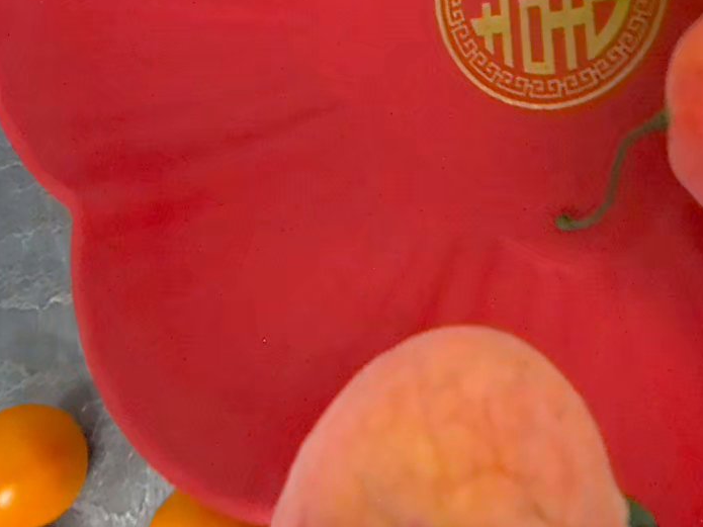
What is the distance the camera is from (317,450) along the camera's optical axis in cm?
7.8

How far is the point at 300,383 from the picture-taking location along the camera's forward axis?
16.4cm

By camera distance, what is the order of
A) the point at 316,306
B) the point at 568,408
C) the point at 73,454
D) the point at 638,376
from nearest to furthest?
the point at 568,408 → the point at 638,376 → the point at 316,306 → the point at 73,454

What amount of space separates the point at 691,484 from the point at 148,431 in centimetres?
11.1

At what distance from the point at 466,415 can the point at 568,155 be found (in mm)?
108

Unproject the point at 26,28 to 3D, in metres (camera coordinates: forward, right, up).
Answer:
(0.173, -0.076, 0.054)

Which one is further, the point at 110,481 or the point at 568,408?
the point at 110,481

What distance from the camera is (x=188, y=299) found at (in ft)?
0.556

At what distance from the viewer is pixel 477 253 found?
6.83 inches

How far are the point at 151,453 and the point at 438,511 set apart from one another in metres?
0.102

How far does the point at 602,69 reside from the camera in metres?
0.158

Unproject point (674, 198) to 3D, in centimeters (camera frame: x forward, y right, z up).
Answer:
(15.3, 7.8, 1.4)

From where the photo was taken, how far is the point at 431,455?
0.070m

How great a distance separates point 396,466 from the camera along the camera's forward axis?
7.1cm

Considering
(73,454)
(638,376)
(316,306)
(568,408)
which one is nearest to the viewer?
(568,408)

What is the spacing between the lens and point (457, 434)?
7.0 centimetres

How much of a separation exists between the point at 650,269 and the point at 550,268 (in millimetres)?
24

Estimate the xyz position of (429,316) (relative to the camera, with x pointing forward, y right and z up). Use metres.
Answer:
(0.169, 0.020, -0.011)

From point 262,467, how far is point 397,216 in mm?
65

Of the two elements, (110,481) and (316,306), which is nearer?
(316,306)

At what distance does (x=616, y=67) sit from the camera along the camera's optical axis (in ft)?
0.512

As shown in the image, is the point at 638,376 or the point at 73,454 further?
the point at 73,454

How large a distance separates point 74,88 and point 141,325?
2.23 inches
